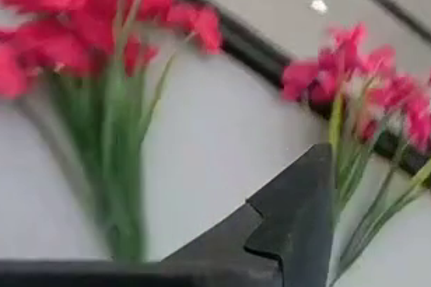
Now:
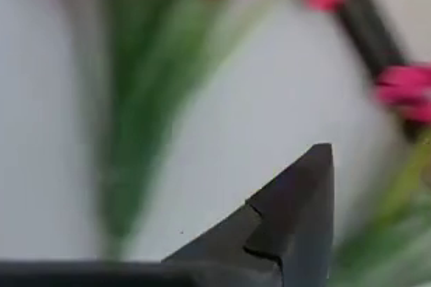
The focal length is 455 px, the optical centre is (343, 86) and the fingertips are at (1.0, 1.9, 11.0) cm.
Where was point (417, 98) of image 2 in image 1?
[312, 83]
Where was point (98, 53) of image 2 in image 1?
[64, 138]
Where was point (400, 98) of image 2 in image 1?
[300, 89]
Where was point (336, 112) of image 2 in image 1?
[260, 120]
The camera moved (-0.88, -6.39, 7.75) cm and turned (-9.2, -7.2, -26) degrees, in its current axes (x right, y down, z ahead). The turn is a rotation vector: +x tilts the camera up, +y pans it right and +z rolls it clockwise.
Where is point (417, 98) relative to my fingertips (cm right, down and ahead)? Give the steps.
Same point in image 1: (312, 83)
Lens distortion: small
Without the rotation = (312, 83) rotated by (9.2, 7.2, 26) degrees = (388, 11)
Shift in y = 11 - 98 = -87 px
Pixels from centre = 11 - 86 = -75 px
Depth = (focal length * move down - pixels from centre * move ahead) / shift = (455 * (-6.39) - (-75) * 7.75) / (-87) = (-2907.45 - (-581.25)) / (-87) = -2326.2 / (-87) = 26.7 cm
Right of the camera = (x - centre x) * depth / focal length = (417 - 343) * 26.7 / 455 = 4.3 cm
Down from the camera = (y - centre y) * depth / focal length = (98 - 86) * 26.7 / 455 = 0.7 cm
From the fingertips = (right, down, depth) - fingertips = (4.3, 0.7, 26.7) - (1.0, 1.9, 11.0) = (3.3, -1.2, 15.7) cm
Between the fingers? no
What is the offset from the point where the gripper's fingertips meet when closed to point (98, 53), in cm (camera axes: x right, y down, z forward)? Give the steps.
Same point in image 1: (64, 138)
Lens distortion: small
Without the rotation = (64, 138) rotated by (9.2, 7.2, 26) degrees = (153, -43)
Shift in y = -43 - 53 = -96 px
Pixels from centre = -43 - 86 = -129 px
Depth = (focal length * move down - pixels from centre * move ahead) / shift = (455 * (-6.39) - (-129) * 7.75) / (-96) = (-2907.45 - (-999.75)) / (-96) = -1907.7 / (-96) = 19.9 cm
Right of the camera = (x - centre x) * depth / focal length = (98 - 343) * 19.9 / 455 = -10.7 cm
Down from the camera = (y - centre y) * depth / focal length = (53 - 86) * 19.9 / 455 = -1.4 cm
From the fingertips = (right, down, depth) - fingertips = (-10.7, -1.4, 19.9) - (1.0, 1.9, 11.0) = (-11.7, -3.3, 8.9) cm
Between the fingers? no
